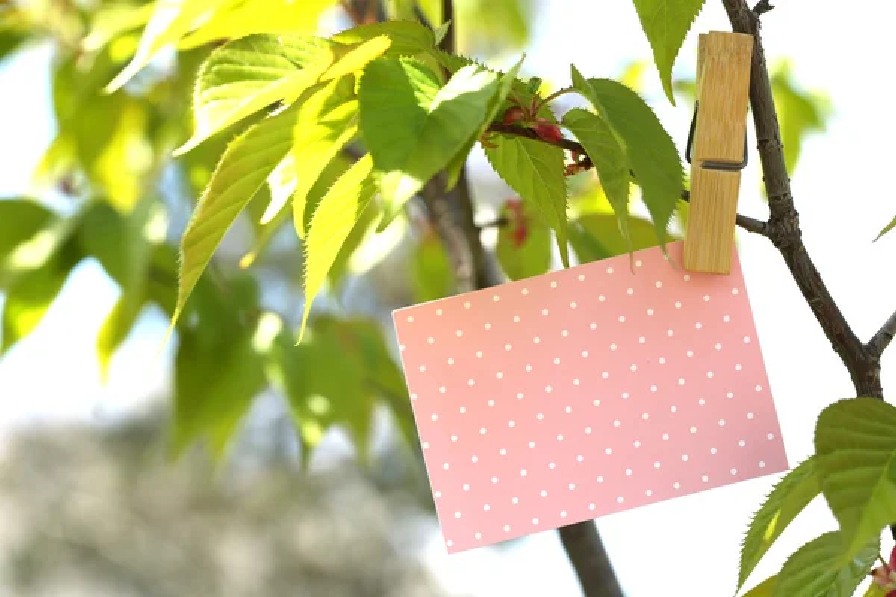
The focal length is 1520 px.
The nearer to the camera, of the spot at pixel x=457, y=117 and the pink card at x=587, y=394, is the spot at pixel x=457, y=117.
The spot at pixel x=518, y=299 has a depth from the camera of 47.1 cm.
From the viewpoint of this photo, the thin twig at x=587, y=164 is 46.3 cm away.
